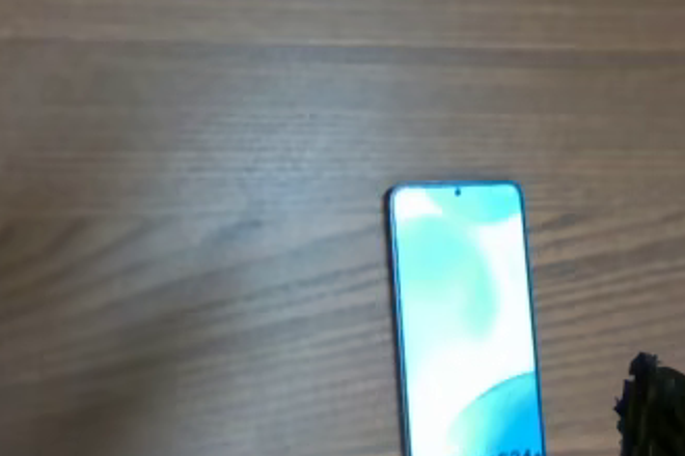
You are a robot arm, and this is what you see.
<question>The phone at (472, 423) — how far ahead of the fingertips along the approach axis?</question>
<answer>17.7 cm.</answer>
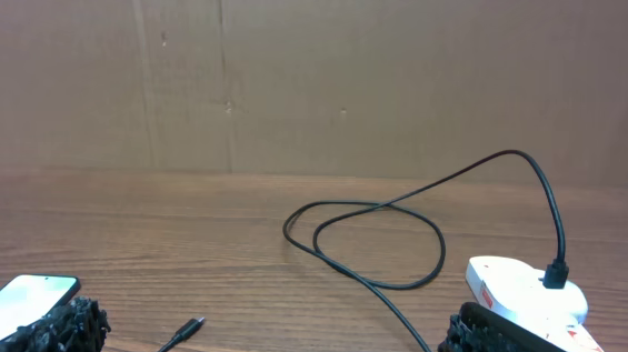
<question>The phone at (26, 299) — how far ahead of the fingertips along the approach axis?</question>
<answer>21.1 cm.</answer>
